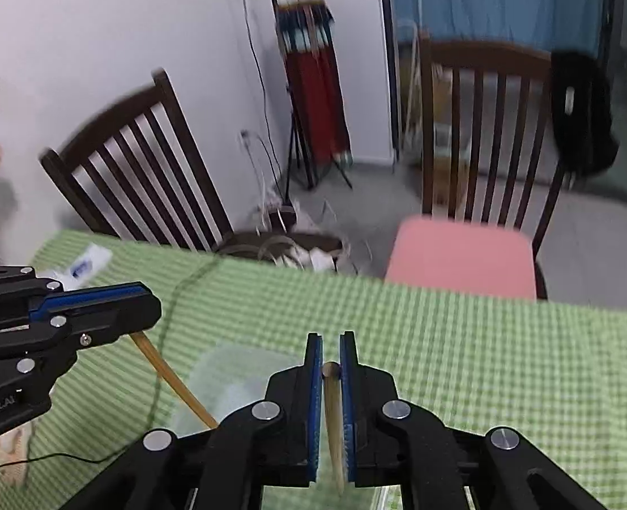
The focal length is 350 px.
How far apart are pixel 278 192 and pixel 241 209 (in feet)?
0.850

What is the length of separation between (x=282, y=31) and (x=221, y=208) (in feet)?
2.538

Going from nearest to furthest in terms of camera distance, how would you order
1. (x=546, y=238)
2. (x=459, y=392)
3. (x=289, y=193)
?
(x=459, y=392) → (x=546, y=238) → (x=289, y=193)

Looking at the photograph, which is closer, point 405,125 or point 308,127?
point 308,127

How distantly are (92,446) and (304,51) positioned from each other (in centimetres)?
140.3

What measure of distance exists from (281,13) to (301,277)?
1.182m

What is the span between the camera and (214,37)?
116.4 cm

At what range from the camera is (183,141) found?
0.889 metres

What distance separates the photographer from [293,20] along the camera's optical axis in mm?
1135

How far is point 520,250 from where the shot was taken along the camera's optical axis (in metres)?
0.770

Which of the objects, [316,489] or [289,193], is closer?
[316,489]

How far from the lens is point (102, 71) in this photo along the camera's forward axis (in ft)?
2.516

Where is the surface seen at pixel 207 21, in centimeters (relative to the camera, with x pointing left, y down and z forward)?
(42.6, -90.6, 109.9)

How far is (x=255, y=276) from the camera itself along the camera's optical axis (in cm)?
51.0

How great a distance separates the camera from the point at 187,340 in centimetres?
44.7

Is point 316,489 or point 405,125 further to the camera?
point 405,125

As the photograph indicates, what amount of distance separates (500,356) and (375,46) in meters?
1.476

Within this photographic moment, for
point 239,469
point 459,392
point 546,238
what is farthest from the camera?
point 546,238

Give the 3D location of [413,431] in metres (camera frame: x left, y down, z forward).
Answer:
(-0.022, 0.040, 0.070)

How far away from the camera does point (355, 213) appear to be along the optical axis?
1705 millimetres

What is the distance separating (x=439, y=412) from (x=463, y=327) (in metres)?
0.113

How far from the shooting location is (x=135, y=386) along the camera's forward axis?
405 millimetres

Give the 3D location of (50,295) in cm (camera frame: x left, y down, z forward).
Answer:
(15.3, 2.3, 15.9)
